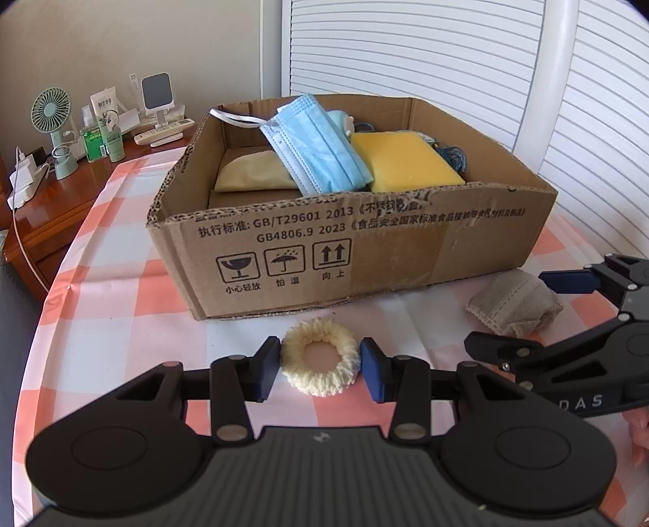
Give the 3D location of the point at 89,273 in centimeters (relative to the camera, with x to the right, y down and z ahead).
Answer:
(-18.7, 0.2, 19.2)

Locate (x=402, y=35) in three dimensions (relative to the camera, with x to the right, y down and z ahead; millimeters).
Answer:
(159, -456, 441)

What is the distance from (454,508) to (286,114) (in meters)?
0.228

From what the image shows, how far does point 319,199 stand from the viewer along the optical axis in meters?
0.129

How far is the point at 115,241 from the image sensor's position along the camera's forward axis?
8.76 inches

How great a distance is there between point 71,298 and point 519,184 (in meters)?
0.355

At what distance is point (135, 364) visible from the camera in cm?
14.9

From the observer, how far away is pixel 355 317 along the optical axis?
18.0 cm

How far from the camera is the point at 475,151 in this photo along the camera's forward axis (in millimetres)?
238

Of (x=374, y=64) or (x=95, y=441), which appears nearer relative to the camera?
(x=95, y=441)

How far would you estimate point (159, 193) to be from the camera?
138mm

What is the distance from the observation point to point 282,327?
6.88 inches

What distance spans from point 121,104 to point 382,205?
80.3 cm

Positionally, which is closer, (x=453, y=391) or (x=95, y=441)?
(x=95, y=441)

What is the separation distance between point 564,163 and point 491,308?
325mm

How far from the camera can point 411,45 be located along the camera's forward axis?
441 millimetres

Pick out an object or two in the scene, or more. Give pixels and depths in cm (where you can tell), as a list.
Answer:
- yellow sponge (406, 162): 22.5 cm
- cardboard box (365, 251): 15.6 cm
- wooden side table (53, 195)
- cream knitted scrunchie (325, 381): 13.9 cm
- blue face mask (316, 146): 20.2 cm

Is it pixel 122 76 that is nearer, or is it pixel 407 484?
pixel 407 484
